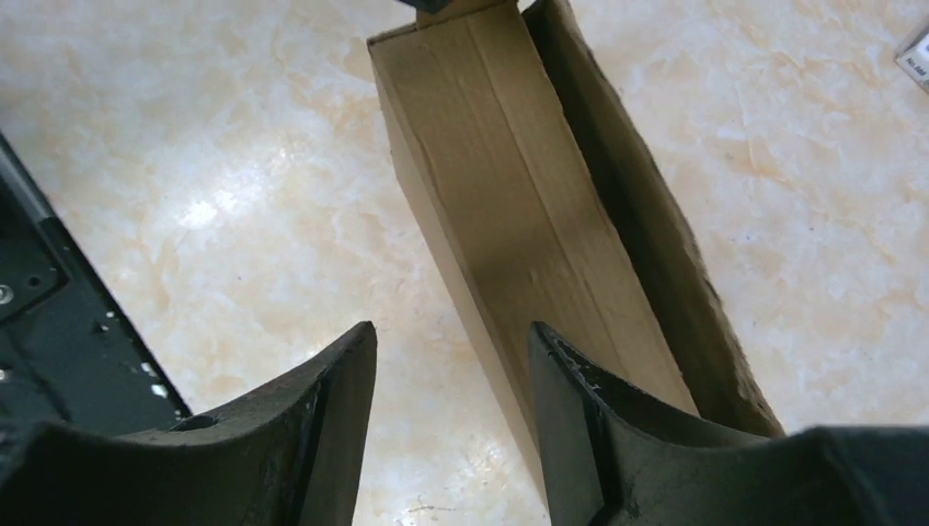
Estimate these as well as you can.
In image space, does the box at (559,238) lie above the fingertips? yes
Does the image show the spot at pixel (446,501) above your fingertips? no
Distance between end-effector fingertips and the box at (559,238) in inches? 2.1 inches
